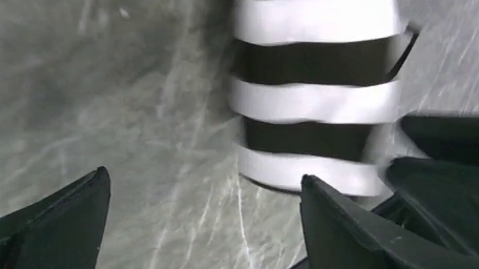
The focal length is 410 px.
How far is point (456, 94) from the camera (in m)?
0.488
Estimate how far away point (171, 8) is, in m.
0.206
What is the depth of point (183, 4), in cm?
20.9
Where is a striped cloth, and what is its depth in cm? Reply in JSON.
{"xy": [318, 25], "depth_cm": 16.5}
